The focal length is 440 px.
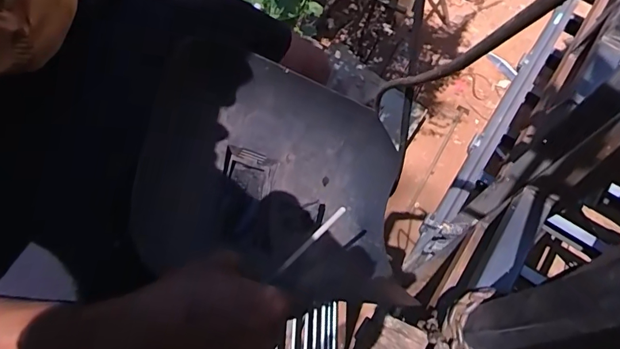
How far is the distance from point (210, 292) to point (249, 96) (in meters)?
0.256

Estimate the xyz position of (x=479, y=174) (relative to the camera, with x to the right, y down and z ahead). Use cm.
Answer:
(76.0, -0.1, 194.6)

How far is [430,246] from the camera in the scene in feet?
4.302

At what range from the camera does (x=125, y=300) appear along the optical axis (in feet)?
0.915

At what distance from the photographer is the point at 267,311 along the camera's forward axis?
11.26 inches

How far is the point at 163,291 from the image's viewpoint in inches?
11.19

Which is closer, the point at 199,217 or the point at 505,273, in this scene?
the point at 199,217

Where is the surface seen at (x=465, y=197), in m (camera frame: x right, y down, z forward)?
(0.662, 0.099, 1.859)

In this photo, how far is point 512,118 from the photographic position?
7.125 ft

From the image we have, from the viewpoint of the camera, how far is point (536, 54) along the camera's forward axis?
7.589ft

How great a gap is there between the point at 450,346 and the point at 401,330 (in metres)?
0.188

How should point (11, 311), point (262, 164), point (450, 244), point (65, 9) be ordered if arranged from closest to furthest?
point (11, 311), point (65, 9), point (262, 164), point (450, 244)

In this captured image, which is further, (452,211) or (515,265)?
(452,211)

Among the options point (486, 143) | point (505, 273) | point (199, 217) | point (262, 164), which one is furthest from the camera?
point (486, 143)

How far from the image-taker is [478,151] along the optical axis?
6.727ft

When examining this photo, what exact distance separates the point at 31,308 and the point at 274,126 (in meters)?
0.296

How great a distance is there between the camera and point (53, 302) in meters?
0.291

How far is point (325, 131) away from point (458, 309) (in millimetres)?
308

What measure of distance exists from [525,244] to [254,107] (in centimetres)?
48.8

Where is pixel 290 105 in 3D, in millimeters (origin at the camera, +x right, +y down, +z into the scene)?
(-23, -80, 501)

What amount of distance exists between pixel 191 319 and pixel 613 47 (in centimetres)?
93.1

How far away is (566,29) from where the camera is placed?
236.5 cm

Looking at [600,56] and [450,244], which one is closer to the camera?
[600,56]
